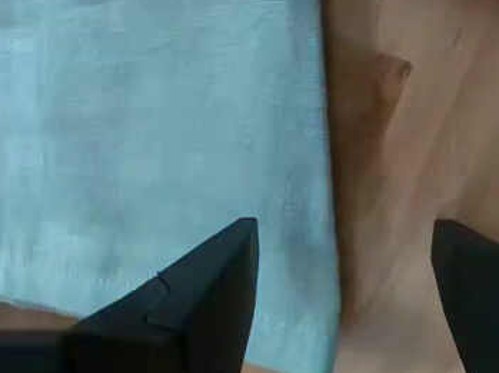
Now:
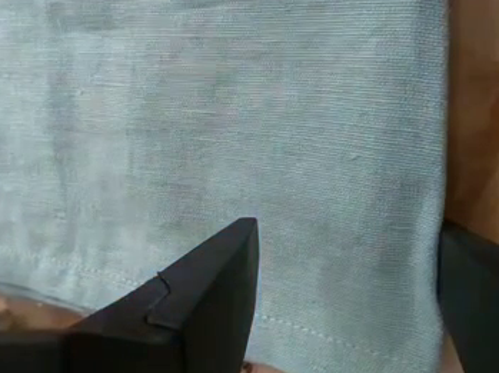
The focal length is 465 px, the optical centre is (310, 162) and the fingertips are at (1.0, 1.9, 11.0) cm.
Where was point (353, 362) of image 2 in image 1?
[264, 333]
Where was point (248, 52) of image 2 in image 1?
[143, 47]
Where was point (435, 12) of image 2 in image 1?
[307, 5]
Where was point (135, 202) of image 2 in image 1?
[54, 196]
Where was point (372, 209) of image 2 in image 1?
[269, 192]
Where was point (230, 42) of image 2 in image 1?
[126, 37]
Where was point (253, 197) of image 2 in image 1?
[162, 187]
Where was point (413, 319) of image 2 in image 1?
[313, 292]
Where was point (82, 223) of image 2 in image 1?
[7, 219]
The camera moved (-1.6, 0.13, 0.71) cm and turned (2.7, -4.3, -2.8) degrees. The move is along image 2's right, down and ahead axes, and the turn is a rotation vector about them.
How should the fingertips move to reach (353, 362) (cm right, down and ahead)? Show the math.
Same point in image 1: (264, 333)
Lens distortion: small
Corrected for the turn = (264, 333) rotated by (-2.7, 4.3, 2.8) degrees = (290, 356)
Disparity in x = 290 − 353 = -63 px
Pixels from centre = 290 − 310 = -20 px
Depth = (focal length × move right − pixels from centre × move ahead) / disparity = (465 × (-1.6) − (-20) × 0.71) / (-63) = (-744 − (-14.2)) / (-63) = -729.8 / (-63) = 11.6 cm
Right of the camera = (x − centre x) × depth / focal length = (353 − 310) × 11.6 / 465 = 1.1 cm
Down from the camera = (y − centre y) × depth / focal length = (362 − 162) × 11.6 / 465 = 5.0 cm
From the fingertips = (right, down, depth) − fingertips = (1.1, 5.0, 11.6) − (1.0, 1.9, 11.0) = (0.1, 3.1, 0.6) cm
Is that point where the fingertips would close? no
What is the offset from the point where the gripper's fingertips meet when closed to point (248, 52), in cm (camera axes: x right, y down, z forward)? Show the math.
Same point in image 1: (143, 47)
Lens distortion: small
Corrected for the turn = (143, 47) rotated by (-2.7, 4.3, 2.8) degrees = (188, 65)
Disparity in x = 188 − 248 = -60 px
Pixels from centre = 188 − 310 = -122 px
Depth = (focal length × move right − pixels from centre × move ahead) / disparity = (465 × (-1.6) − (-122) × 0.71) / (-60) = (-744 − (-86.62)) / (-60) = -657.38 / (-60) = 11.0 cm
Right of the camera = (x − centre x) × depth / focal length = (248 − 310) × 11.0 / 465 = -1.5 cm
Down from the camera = (y − centre y) × depth / focal length = (52 − 162) × 11.0 / 465 = -2.6 cm
From the fingertips = (right, down, depth) − fingertips = (-1.5, -2.6, 11.0) − (1.0, 1.9, 11.0) = (-2.5, -4.5, 0.0) cm
Is that point where the fingertips would close? no
